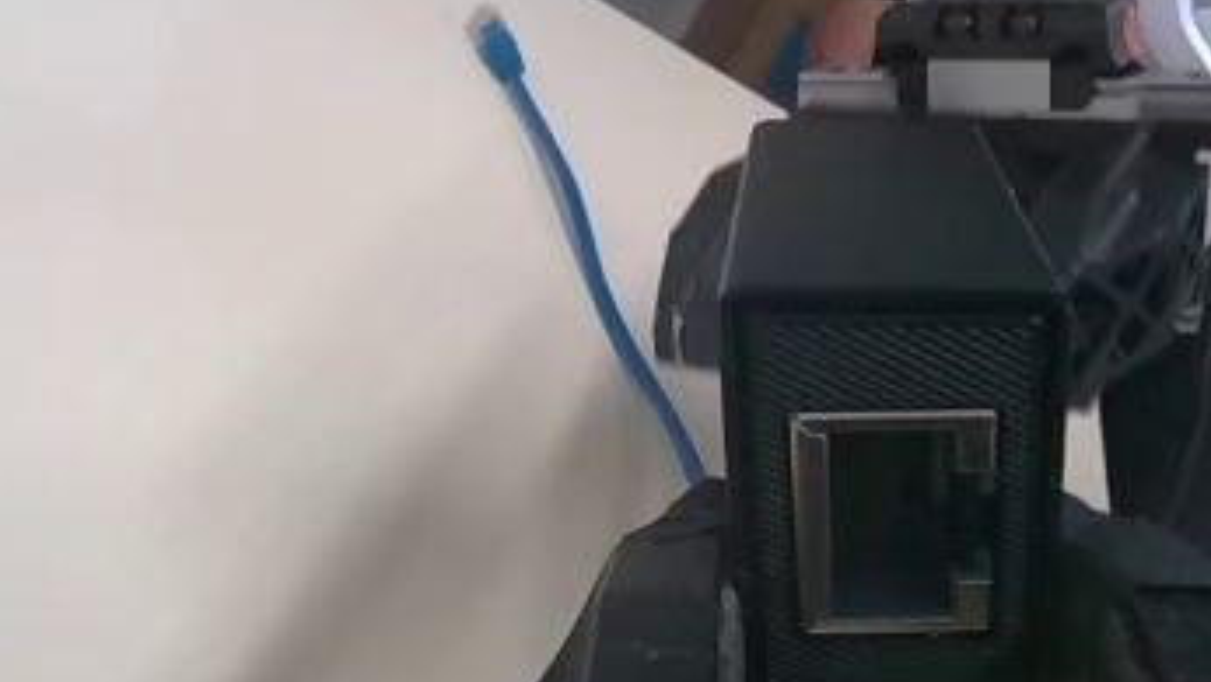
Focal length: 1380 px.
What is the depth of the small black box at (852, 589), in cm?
8.5
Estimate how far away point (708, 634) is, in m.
0.076
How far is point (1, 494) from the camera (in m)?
0.255
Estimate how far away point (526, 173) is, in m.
0.479
